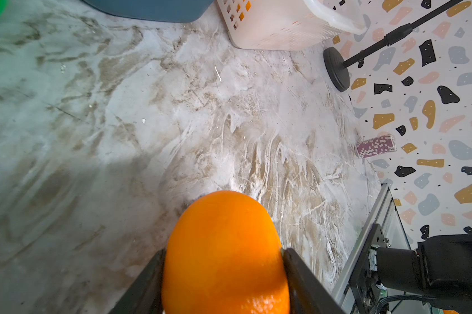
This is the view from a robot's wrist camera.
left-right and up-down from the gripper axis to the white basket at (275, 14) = 5.3 cm to the right and 11.9 cm up.
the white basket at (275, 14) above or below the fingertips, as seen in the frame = Above.
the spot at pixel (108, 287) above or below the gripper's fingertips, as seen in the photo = Below.
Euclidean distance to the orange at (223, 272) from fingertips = 1.6 cm.
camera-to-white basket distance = 19.0 cm.
